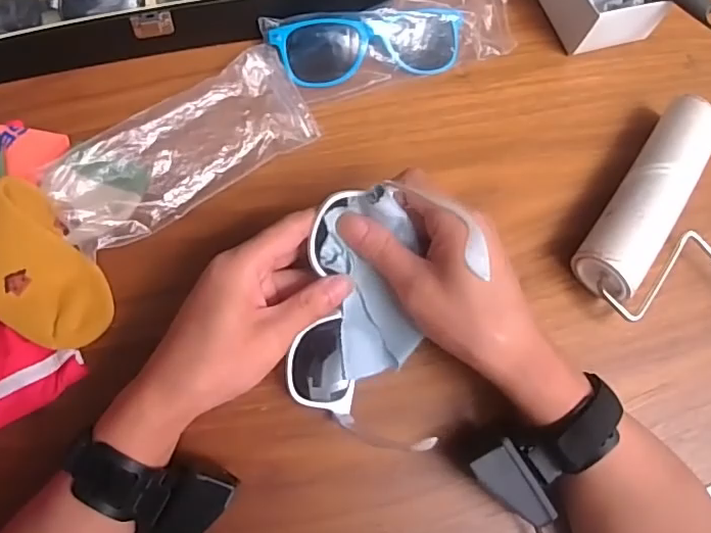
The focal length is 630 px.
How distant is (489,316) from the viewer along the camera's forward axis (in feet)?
1.067

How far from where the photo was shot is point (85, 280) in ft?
1.188

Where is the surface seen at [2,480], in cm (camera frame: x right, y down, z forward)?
(-22.9, 15.3, 36.1)

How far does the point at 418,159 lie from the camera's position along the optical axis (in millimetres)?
421

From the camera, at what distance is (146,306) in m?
0.380

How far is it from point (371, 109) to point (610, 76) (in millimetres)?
200

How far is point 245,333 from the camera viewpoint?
31.9 centimetres

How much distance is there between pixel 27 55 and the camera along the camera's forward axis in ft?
1.289

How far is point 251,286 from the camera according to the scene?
327 millimetres

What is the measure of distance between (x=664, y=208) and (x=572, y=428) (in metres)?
0.164

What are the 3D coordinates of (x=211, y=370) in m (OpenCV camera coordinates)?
(-0.071, 0.053, 0.310)

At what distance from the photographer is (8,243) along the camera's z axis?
0.329 metres

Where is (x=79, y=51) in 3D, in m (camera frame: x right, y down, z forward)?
(-0.196, -0.153, 0.402)

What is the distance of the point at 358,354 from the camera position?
37.8cm
